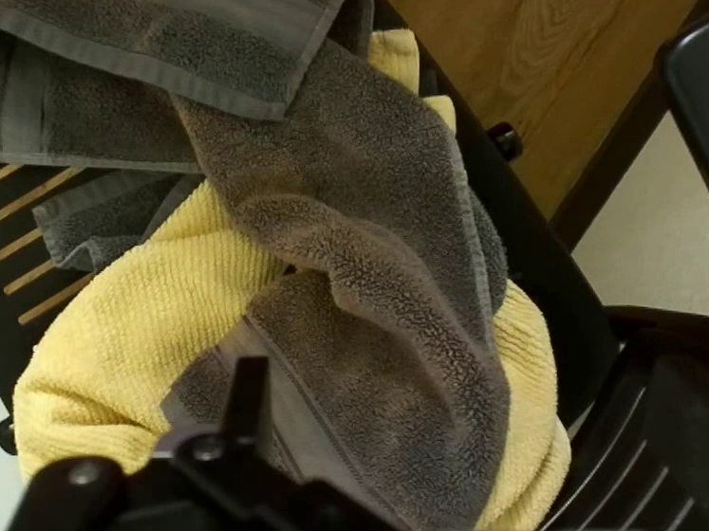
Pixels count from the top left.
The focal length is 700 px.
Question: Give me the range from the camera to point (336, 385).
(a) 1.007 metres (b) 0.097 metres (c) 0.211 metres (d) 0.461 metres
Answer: d

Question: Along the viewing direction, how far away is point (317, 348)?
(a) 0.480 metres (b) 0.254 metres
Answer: a

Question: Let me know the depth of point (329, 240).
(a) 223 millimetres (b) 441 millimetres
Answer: b

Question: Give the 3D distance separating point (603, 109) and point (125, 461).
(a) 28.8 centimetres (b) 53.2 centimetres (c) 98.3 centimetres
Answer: c

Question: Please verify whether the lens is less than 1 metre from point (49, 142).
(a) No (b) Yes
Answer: b

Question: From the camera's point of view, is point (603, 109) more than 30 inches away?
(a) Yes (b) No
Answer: a

